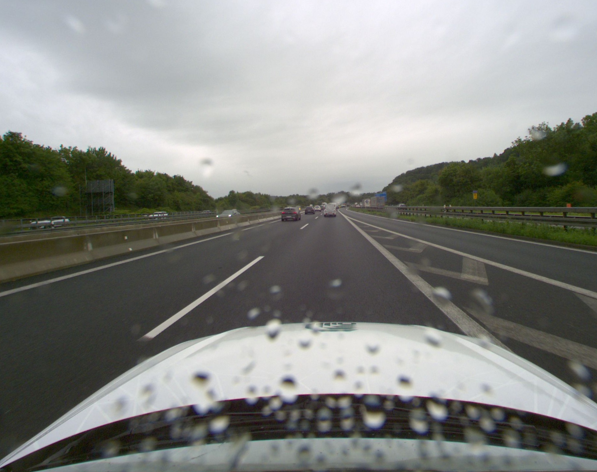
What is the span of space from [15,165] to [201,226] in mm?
50540

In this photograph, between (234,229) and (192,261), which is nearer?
(192,261)

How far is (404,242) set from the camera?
12335mm

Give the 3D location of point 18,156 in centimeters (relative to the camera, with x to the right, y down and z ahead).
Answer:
(-4153, -1203, 5002)

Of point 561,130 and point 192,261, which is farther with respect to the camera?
point 561,130

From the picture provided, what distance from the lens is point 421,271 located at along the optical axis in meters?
6.96

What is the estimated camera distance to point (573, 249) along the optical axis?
30.0 ft

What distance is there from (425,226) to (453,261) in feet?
45.0

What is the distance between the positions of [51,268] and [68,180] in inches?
2192

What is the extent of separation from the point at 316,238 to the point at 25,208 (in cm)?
5146

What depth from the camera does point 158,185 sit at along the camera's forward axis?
77.9m

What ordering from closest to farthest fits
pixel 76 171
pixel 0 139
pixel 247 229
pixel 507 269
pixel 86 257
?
pixel 507 269 → pixel 86 257 → pixel 247 229 → pixel 0 139 → pixel 76 171

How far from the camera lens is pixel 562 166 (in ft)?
173

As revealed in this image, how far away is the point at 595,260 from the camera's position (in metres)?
7.54

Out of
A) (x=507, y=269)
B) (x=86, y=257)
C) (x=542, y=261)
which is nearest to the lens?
(x=507, y=269)

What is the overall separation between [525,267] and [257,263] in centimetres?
663

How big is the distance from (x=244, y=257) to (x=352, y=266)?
3576 mm

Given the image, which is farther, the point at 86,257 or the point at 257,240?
the point at 257,240

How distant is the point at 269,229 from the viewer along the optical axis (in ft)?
71.0

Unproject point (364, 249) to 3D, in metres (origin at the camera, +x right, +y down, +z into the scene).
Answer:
(2.35, 0.43, 10.86)

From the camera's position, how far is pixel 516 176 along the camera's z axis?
207 ft

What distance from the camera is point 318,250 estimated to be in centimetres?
1093

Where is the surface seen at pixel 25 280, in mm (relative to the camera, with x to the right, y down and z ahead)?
(-5985, 909, 7666)
